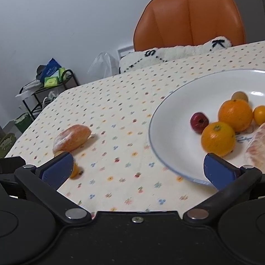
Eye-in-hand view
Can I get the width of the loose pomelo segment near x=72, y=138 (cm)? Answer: 3.6 centimeters
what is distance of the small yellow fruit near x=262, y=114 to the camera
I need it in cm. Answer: 21.5 centimeters
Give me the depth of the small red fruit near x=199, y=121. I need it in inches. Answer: 9.8 inches
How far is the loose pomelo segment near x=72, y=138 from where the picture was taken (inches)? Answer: 12.4 inches
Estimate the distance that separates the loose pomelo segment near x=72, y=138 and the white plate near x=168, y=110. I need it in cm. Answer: 15.5 centimeters
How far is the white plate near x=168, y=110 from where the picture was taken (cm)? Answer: 28.4 centimeters
